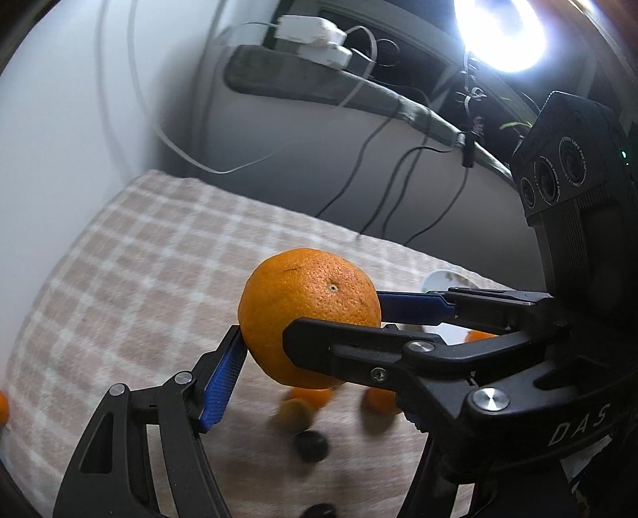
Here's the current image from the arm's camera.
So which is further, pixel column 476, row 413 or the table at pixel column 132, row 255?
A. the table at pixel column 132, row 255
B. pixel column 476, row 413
A.
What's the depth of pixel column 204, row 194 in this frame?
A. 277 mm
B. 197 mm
A.
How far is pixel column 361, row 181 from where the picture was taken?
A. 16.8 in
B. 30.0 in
A.
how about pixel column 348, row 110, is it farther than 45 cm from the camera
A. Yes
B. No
B.
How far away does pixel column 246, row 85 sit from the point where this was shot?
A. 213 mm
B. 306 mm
B.
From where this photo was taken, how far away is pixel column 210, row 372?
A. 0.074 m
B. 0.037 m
A.
